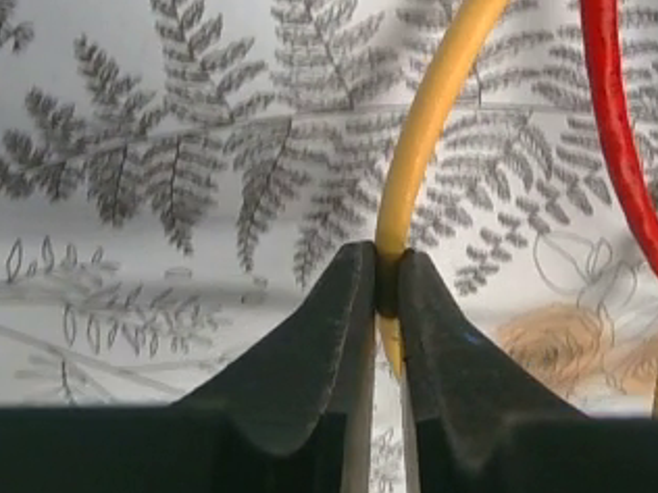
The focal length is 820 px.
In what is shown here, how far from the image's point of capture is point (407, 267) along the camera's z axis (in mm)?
134

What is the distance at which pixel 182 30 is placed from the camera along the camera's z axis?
12.9 centimetres

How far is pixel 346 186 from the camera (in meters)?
0.157

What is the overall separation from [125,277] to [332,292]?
56 millimetres

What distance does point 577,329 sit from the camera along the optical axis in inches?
8.02

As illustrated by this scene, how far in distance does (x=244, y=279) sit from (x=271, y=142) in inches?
1.31

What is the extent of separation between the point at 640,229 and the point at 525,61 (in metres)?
0.039

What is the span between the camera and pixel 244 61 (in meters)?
0.134

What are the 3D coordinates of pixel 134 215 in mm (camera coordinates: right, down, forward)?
(-35, -6, 151)

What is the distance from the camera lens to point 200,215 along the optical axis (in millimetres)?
154

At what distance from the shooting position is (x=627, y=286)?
0.197m

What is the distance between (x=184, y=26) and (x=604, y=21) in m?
0.066

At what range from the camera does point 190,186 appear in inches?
5.86

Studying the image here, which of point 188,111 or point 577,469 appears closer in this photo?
point 577,469

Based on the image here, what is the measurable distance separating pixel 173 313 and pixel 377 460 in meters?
0.080

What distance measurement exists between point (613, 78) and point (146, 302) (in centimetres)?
9.7

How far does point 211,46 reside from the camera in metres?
0.132

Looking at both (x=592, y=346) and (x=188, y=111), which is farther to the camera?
(x=592, y=346)

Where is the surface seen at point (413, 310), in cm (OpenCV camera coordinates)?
(1.2, 0.9, 11.4)

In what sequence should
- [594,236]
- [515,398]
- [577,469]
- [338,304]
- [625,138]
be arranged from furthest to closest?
[594,236], [625,138], [338,304], [515,398], [577,469]

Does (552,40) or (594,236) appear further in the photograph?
(594,236)

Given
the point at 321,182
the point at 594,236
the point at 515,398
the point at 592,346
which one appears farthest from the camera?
the point at 592,346

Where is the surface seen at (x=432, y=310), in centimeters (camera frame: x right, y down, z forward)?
(1.4, 0.9, 11.0)
